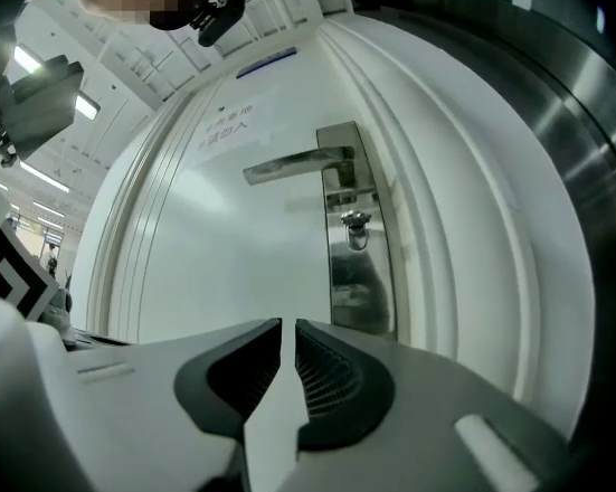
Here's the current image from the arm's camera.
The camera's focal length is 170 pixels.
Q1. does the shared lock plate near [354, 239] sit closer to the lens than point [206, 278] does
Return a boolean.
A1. true

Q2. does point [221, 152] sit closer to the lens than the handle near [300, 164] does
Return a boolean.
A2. false

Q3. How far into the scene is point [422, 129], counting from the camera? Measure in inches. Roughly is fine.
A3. 6 in.

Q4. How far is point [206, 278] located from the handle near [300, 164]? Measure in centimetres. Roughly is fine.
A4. The distance is about 23 cm.

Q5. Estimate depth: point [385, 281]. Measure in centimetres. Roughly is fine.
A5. Looks like 17 cm.

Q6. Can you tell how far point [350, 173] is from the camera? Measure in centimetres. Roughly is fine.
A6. 18 cm.

